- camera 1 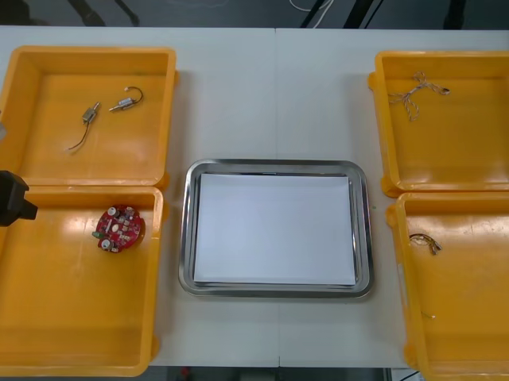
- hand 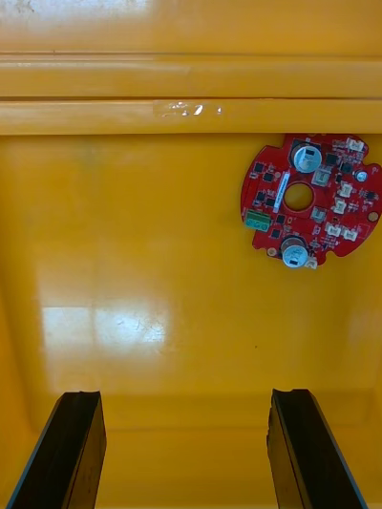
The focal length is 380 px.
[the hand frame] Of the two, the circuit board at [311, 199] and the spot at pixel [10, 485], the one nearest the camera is the circuit board at [311, 199].
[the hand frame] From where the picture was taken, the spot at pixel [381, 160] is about 24 cm away.
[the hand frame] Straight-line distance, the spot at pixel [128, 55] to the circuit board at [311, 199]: 15 cm.
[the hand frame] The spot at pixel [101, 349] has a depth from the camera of 31 cm.
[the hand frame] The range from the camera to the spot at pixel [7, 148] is 23 cm.
